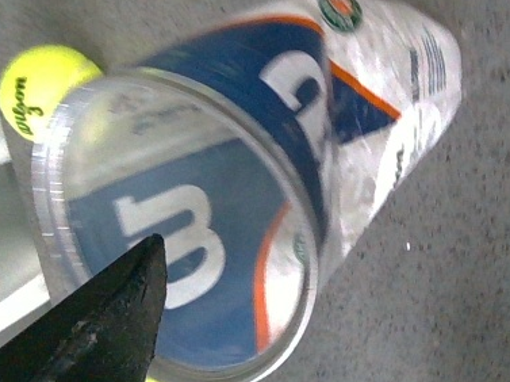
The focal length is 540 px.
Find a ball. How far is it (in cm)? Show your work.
Position in the image: (43, 72)
Edge pixels: (7, 120), (74, 49)
Size in the image = √((74 - 7)² + (120 - 49)²) = 98 px
Real size ≈ 6.5 cm
Depth = focal length × real size / size in the image = 540 × 6.5 / 98 = 35.8 cm
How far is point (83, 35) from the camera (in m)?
0.399
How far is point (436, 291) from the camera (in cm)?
33.9
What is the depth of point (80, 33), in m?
0.400
